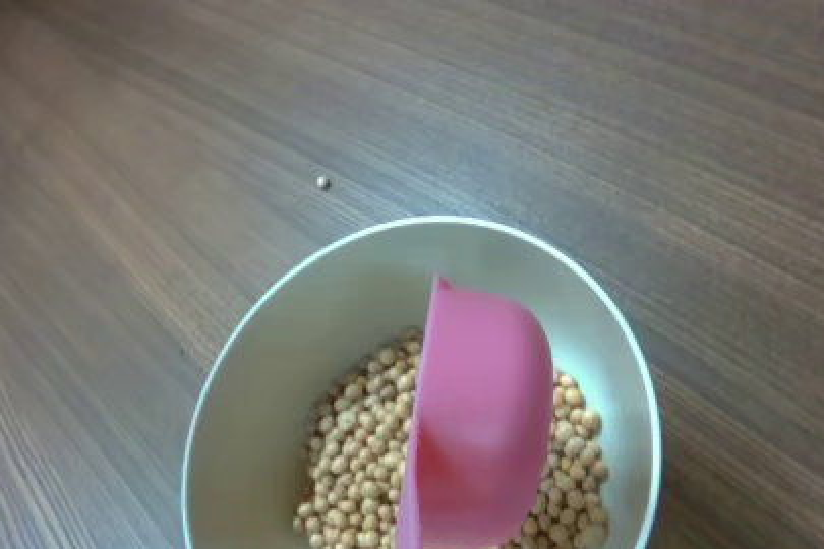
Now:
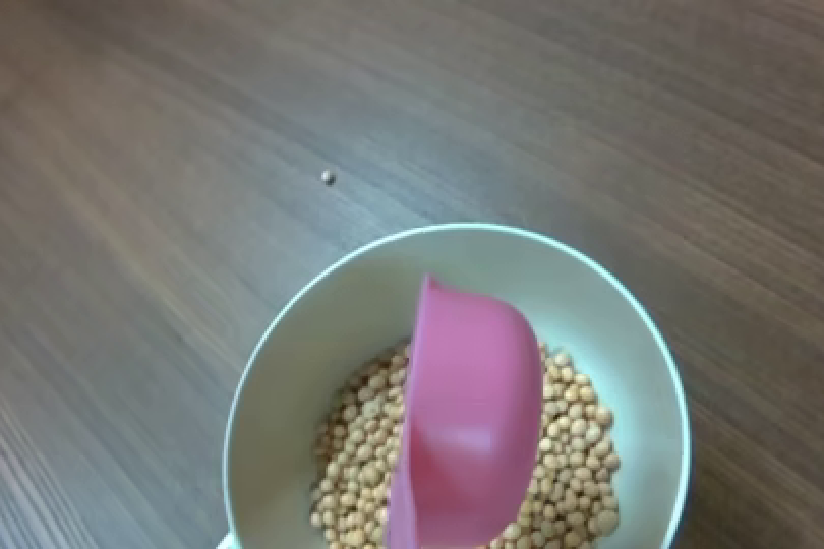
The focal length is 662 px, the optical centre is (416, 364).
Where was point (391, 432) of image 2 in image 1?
[365, 443]
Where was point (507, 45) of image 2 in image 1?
[503, 32]
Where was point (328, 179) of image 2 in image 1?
[324, 185]
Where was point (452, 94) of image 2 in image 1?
[447, 87]
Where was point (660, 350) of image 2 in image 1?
[634, 354]
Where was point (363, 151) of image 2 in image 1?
[358, 153]
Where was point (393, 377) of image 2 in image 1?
[370, 384]
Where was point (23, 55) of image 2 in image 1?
[47, 86]
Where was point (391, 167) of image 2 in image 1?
[386, 168]
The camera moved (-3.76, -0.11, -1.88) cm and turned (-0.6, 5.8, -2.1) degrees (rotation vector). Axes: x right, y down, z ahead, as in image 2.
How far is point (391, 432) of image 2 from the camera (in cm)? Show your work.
Same point in image 1: (365, 443)
Lens distortion: small
Without the rotation = (365, 443) rotated by (0.6, -5.8, 2.1) degrees = (294, 434)
Shift in x = 294 - 391 = -97 px
Pixels from centre = 294 - 416 = -122 px
Depth = (focal length × move right - pixels from centre × move ahead) / shift = (662 × (-3.76) - (-122) × (-1.88)) / (-97) = (-2489.12 - 229.36) / (-97) = -2718.48 / (-97) = 28.0 cm
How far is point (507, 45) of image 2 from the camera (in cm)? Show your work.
Same point in image 1: (503, 32)
Lens distortion: small
Without the rotation = (503, 32) rotated by (0.6, -5.8, 2.1) degrees = (448, 29)
Shift in x = 448 - 507 = -59 px
Pixels from centre = 448 - 416 = 32 px
Depth = (focal length × move right - pixels from centre × move ahead) / shift = (662 × (-3.76) - 32 × (-1.88)) / (-59) = (-2489.12 - (-60.16)) / (-59) = -2428.96 / (-59) = 41.2 cm
